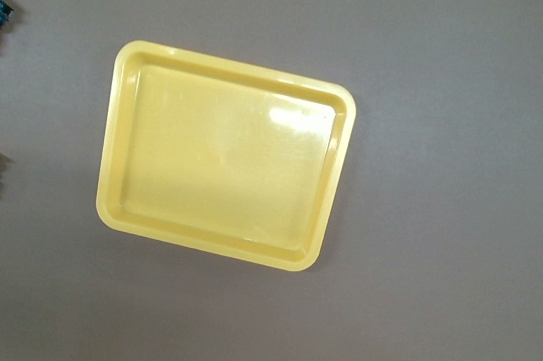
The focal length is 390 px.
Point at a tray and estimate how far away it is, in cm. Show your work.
Location: (224, 150)
Endpoints: (106, 129), (337, 183)
Size in the image = √((337 - 106)² + (183 - 129)²) = 237 px
Actual size ≈ 33.1 cm
Depth = focal length × actual size / size in the image = 390 × 33.1 / 237 = 54.5 cm
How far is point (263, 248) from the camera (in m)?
0.58
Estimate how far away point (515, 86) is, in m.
0.52
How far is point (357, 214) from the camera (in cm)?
56.8
